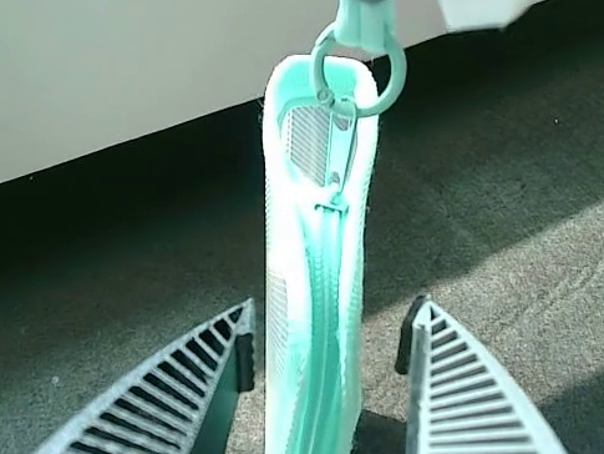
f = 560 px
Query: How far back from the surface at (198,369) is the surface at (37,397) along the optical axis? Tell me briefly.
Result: Roughly 23.0 cm.
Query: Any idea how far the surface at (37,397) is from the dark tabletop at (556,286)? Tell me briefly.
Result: Somewhere around 34.2 cm.
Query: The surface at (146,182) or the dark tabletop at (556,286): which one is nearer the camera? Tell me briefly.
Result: the dark tabletop at (556,286)
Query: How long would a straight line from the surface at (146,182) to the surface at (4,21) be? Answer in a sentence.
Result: The distance is about 15.1 cm.
